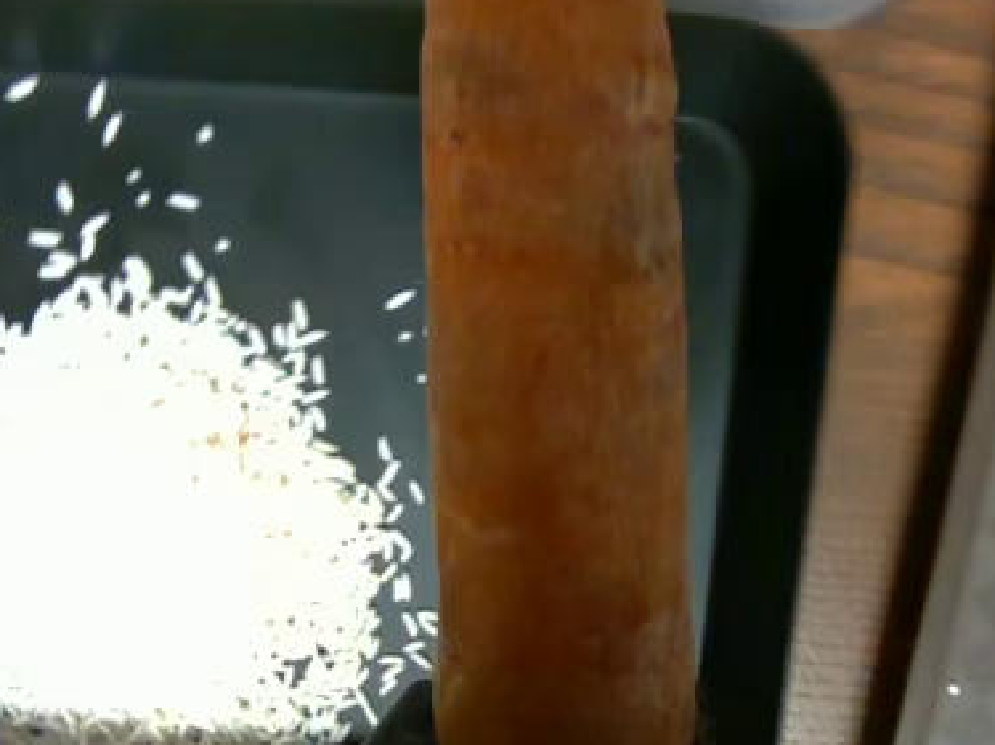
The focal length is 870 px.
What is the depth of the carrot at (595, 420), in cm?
7.9
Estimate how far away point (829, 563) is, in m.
0.21
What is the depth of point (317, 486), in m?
0.20
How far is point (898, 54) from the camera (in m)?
0.19
